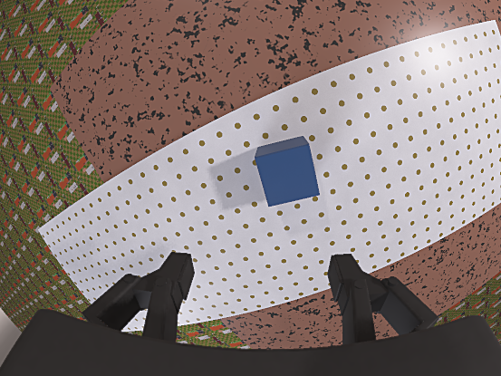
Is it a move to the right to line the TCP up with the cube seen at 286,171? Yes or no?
Yes.
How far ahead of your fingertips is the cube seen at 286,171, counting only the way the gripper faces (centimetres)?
8.0 centimetres.
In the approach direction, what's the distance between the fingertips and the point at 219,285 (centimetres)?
10.9 centimetres.
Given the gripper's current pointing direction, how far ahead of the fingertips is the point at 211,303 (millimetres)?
107 millimetres.
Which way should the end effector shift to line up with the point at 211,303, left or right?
Left.
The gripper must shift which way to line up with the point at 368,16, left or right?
Right.
